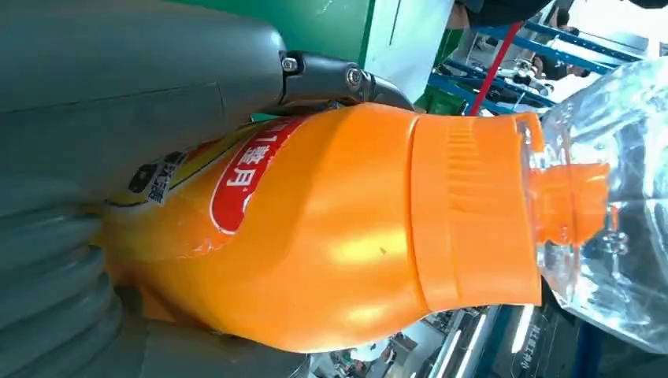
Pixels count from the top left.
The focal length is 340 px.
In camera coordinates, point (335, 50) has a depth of sixty-five centimetres.
